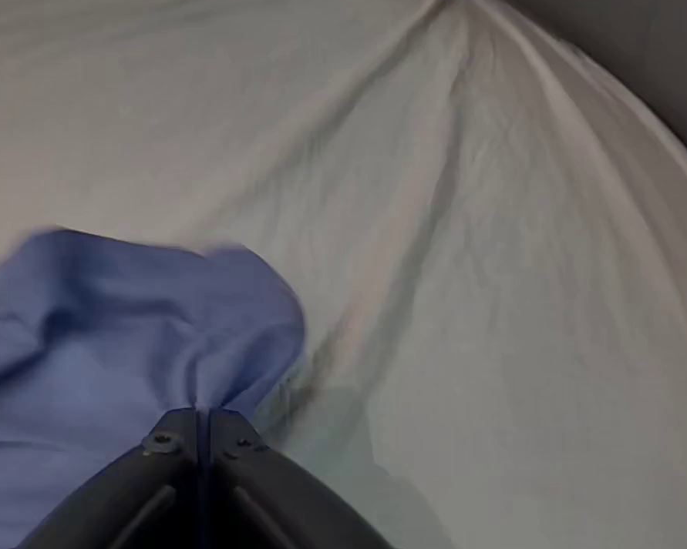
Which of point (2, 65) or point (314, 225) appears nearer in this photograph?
point (314, 225)

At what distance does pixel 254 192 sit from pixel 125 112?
0.410 ft

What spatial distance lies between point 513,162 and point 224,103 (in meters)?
0.206

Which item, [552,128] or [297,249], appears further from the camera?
[552,128]

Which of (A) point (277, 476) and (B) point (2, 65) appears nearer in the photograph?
(A) point (277, 476)

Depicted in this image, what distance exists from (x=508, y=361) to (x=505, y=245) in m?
0.071

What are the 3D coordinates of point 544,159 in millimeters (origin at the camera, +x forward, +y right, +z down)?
(299, 151, -77)

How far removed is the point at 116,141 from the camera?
243 mm

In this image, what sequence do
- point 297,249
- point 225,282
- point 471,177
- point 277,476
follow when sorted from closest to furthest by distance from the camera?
point 277,476
point 225,282
point 297,249
point 471,177

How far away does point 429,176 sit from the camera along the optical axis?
10.37 inches

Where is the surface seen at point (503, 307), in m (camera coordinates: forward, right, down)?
(0.213, 0.080, 0.017)

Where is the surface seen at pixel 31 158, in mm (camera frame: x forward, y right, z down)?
(223, -197, -74)

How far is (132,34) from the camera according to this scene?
0.342 meters

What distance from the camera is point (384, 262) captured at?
0.714ft

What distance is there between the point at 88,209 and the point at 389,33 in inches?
13.38

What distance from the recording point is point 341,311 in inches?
7.80

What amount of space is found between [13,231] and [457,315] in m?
0.234

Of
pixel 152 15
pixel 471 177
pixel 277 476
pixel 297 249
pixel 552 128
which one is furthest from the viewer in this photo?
pixel 152 15

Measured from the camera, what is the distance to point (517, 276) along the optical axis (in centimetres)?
22.7

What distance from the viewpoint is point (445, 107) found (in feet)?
1.048

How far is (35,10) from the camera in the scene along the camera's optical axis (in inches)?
15.01

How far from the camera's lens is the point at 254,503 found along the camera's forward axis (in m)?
0.073

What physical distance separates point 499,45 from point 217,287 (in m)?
0.422
